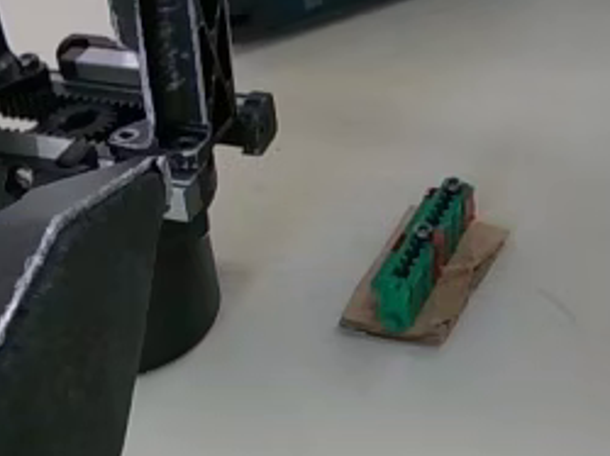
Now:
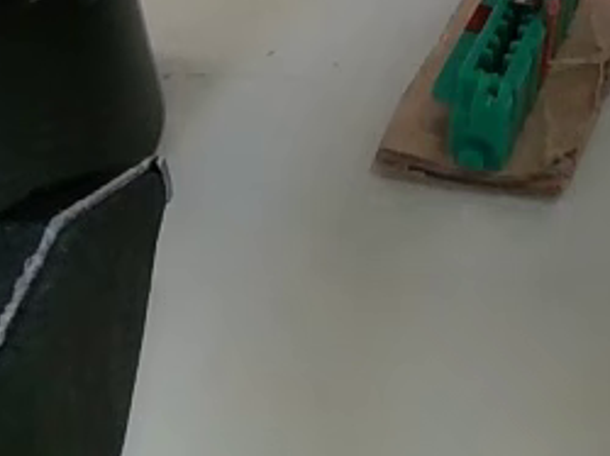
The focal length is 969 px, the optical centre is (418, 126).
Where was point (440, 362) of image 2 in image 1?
[364, 436]
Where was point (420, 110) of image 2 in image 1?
[364, 297]
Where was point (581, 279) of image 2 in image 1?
[447, 393]
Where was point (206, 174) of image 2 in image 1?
[241, 331]
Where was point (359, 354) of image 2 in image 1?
[321, 431]
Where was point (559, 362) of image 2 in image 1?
[428, 437]
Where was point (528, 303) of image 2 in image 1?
[415, 406]
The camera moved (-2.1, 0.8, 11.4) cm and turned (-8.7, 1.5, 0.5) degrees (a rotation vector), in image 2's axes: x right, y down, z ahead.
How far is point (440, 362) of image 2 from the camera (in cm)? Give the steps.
Match in image 1: (364, 436)
Lens distortion: small
Without the rotation = (364, 436) rotated by (8.7, -1.5, -0.5) degrees = (343, 281)
Disparity in x = 343 - 440 = -97 px
Pixels from centre = 343 - 418 = -75 px
Depth = (focal length × move right - pixels from centre × move ahead) / disparity = (969 × (-2.1) - (-75) × 11.4) / (-97) = (-2034.9 - (-855)) / (-97) = -1179.9 / (-97) = 12.2 cm
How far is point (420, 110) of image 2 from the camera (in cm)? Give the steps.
Match in image 1: (364, 297)
Lens distortion: small
Without the rotation = (364, 297) rotated by (8.7, -1.5, -0.5) degrees = (340, 149)
Disparity in x = 340 - 420 = -80 px
Pixels from centre = 340 - 418 = -78 px
Depth = (focal length × move right - pixels from centre × move ahead) / disparity = (969 × (-2.1) - (-78) × 11.4) / (-80) = (-2034.9 - (-889.2)) / (-80) = -1145.7 / (-80) = 14.3 cm
